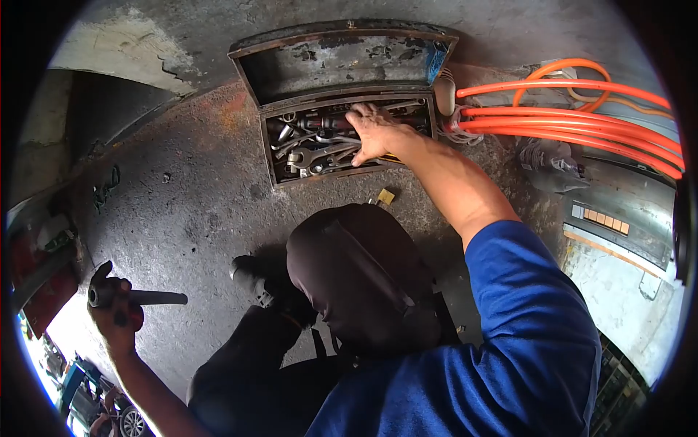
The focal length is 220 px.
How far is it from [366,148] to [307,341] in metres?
0.433

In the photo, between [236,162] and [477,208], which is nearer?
[477,208]

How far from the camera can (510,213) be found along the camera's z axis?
227mm

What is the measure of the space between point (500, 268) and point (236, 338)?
0.808m

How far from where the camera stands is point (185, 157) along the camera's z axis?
465mm

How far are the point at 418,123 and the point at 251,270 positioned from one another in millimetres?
608

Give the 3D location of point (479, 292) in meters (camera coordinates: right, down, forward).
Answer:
(0.142, 0.070, 0.209)

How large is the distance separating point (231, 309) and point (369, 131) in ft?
2.149

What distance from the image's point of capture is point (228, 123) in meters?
0.459

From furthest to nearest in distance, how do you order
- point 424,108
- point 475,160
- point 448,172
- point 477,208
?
point 475,160 > point 424,108 > point 448,172 > point 477,208

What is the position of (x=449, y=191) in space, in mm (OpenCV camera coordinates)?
(137, -52, 287)

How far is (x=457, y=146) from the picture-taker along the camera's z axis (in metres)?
0.553

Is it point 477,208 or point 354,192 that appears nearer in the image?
point 477,208

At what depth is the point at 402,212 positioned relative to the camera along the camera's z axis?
23.75 inches

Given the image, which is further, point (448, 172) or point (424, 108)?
point (424, 108)

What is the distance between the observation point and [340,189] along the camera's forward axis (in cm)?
56.4

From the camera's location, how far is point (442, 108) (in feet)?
1.601

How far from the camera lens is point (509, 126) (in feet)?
1.218

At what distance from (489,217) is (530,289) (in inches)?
4.09

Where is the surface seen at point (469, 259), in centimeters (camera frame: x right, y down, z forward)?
(14.2, 3.7, 23.8)

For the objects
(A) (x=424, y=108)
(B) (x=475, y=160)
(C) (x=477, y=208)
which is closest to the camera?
(C) (x=477, y=208)

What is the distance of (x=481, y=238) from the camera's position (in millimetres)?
226

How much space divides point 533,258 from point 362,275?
0.671ft
